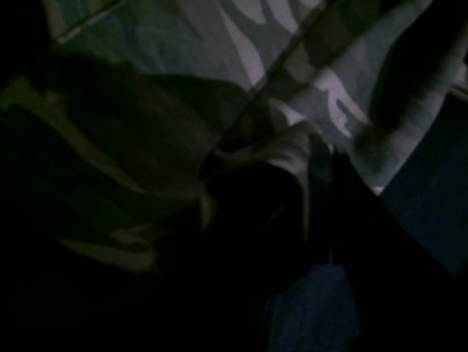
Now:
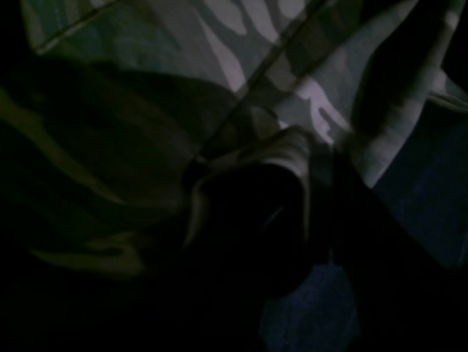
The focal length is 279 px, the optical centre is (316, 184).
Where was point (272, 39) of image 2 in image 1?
[292, 29]
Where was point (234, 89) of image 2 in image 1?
[253, 80]
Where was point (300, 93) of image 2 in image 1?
[317, 85]
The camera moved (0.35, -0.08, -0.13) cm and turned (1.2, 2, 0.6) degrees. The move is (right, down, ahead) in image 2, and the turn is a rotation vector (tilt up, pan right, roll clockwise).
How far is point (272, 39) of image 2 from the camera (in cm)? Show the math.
Same point in image 1: (292, 29)
Lens distortion: small
With the camera's turn undone = (292, 29) rotated by (-1.2, -2, -0.6) degrees = (281, 36)
Disparity in x = 281 - 272 = 9 px, too small to triangulate
Depth by eye ≈ 13.3 cm
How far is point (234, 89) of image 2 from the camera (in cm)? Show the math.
Same point in image 1: (253, 80)
Lens distortion: small
With the camera's turn undone = (253, 80) rotated by (-1.2, -2, -0.6) degrees = (242, 86)
Disparity in x = 242 - 234 = 8 px, too small to triangulate
Depth by eye ≈ 12.7 cm
